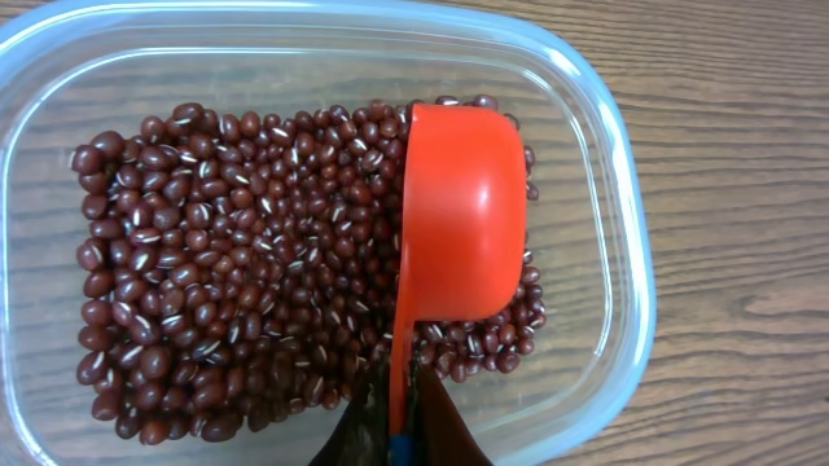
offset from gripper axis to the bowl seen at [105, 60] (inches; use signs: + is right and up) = [-4.4, 2.5]
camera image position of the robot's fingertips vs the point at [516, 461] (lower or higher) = higher
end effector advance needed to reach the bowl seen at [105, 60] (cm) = 9.1
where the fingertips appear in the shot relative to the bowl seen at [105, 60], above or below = below
